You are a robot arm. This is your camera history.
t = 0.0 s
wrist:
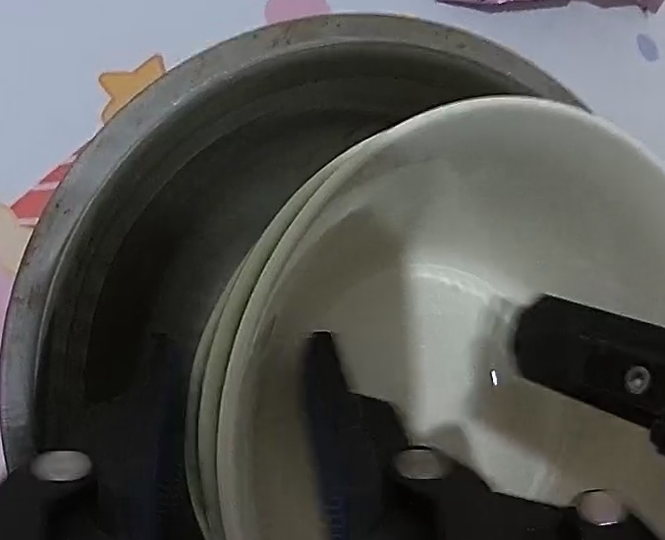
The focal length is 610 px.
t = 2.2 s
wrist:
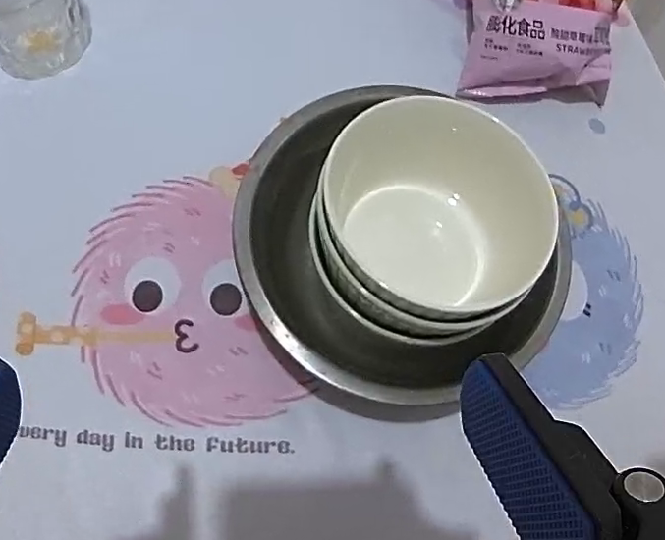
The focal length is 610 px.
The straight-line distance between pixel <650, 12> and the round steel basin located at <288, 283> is 56.7 inches.
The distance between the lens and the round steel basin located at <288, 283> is 12.2 inches.
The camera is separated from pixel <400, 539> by 12.0 inches.
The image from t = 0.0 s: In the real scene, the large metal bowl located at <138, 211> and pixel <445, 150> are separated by 2.8 inches, point to point.
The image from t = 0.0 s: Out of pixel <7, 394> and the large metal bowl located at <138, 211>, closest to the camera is pixel <7, 394>.
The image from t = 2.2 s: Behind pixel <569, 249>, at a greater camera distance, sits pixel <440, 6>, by 5.2 inches.
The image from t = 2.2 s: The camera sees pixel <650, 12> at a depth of 50.7 inches.
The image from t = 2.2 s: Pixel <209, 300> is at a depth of 13.5 inches.
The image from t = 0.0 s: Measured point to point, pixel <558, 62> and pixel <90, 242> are 7.8 inches apart.
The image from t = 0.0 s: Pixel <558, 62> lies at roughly 9.0 inches from the camera.
